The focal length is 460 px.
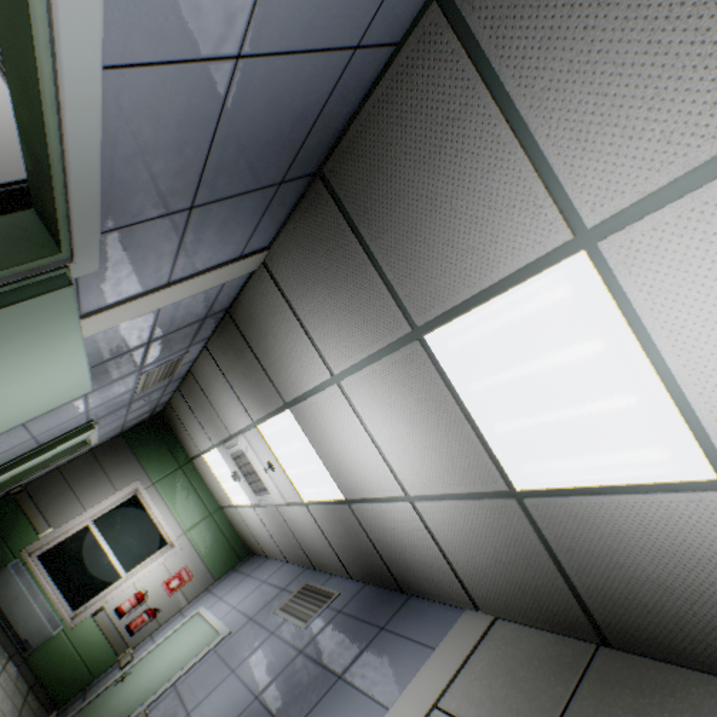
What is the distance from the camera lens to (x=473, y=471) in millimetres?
2560

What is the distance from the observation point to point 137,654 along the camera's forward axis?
6.75 meters

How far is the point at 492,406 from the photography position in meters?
2.23

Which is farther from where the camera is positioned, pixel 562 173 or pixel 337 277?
pixel 337 277

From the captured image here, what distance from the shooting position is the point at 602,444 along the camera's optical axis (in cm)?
186

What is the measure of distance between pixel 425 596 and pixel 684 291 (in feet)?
10.8

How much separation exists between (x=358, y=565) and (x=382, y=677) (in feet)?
4.47

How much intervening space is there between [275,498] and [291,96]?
181 inches

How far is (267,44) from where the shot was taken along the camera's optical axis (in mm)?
1381

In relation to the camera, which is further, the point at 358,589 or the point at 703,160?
the point at 358,589

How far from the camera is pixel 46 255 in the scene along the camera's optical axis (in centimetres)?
177

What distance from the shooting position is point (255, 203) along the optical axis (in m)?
2.36

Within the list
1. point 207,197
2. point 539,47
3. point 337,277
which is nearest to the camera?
point 539,47

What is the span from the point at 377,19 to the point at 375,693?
150 inches

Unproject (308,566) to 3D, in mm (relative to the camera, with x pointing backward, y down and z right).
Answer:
(-5931, 2702, -634)

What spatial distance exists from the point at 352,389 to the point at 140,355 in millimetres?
1952

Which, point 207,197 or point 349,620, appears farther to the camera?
point 349,620

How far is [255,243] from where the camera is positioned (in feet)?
9.56

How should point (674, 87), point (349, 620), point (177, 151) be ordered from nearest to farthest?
point (674, 87) < point (177, 151) < point (349, 620)

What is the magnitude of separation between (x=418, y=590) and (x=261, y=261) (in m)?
2.96

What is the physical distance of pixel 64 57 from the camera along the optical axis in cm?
104

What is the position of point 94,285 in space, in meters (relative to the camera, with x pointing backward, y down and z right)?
(-2.23, -0.34, -1.25)

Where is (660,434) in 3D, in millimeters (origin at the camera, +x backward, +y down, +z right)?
(-1655, 283, 1130)
